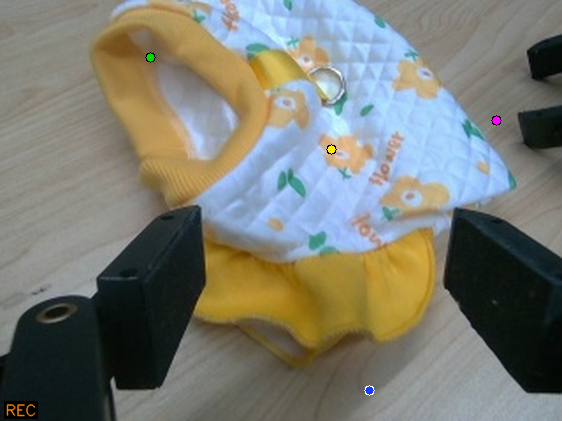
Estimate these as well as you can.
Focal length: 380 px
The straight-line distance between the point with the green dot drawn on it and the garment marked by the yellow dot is 3.9 inches.
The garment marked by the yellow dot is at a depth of 7.4 inches.
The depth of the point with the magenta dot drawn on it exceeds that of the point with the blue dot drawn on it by 3.2 inches.
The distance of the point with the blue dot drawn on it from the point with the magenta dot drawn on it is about 7.0 inches.
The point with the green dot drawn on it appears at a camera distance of 7.2 inches.
